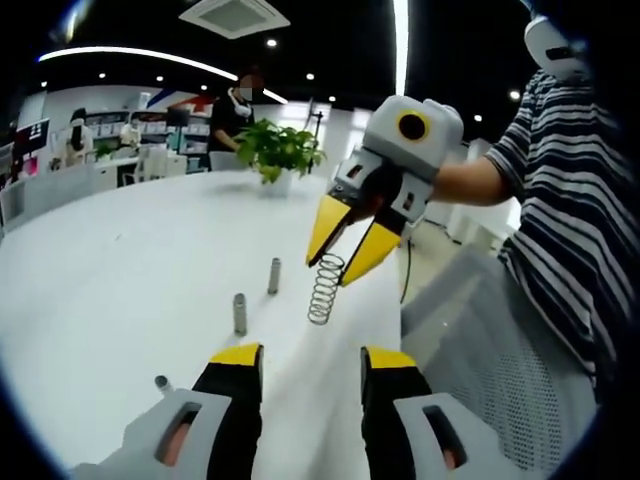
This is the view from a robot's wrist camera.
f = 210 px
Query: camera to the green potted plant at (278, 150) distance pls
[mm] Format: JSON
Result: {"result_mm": 780}
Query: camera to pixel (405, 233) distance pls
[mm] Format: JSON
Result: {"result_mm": 147}
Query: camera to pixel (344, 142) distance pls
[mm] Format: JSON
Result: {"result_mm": 4338}
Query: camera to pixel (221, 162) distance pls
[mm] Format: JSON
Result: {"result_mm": 1301}
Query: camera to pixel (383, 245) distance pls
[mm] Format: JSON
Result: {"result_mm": 128}
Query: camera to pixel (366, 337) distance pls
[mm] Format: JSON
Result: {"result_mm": 262}
